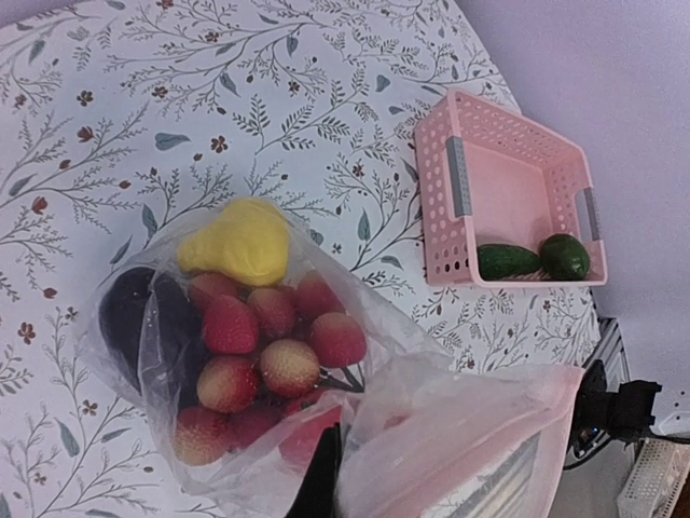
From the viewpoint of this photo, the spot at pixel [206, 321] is 217 millimetres away.
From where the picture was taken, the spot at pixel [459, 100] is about 365 millimetres away.
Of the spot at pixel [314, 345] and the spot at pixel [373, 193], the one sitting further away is the spot at pixel [373, 193].
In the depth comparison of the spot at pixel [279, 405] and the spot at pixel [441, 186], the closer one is the spot at pixel [279, 405].
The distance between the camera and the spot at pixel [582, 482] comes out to 474 millimetres.
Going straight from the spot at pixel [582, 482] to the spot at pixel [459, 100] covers 663 millimetres.
